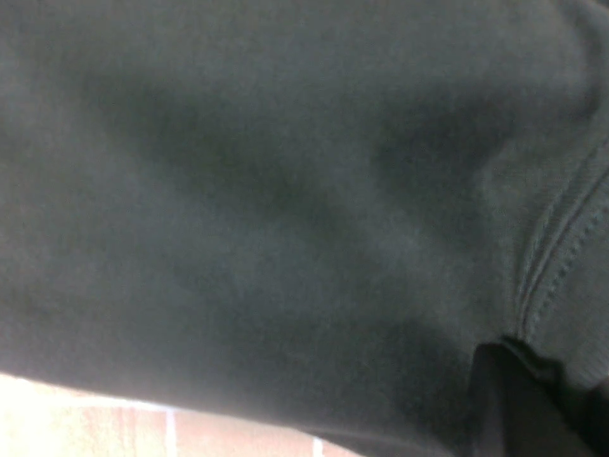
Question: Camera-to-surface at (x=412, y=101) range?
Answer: It's roughly 13.3 cm from the lens.

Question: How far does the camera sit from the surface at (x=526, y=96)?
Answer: 12.4 cm or so.

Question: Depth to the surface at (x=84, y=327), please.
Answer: I'd say 15.3 cm.

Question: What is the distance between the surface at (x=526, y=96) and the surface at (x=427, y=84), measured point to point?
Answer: roughly 2.1 cm

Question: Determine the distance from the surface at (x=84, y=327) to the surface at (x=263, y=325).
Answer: ~4.9 cm

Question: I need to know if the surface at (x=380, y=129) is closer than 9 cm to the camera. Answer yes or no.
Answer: No.

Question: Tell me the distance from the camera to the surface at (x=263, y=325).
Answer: Maybe 14.4 cm.

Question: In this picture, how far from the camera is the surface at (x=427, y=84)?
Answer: The camera is 13.1 cm from the surface at (x=427, y=84).

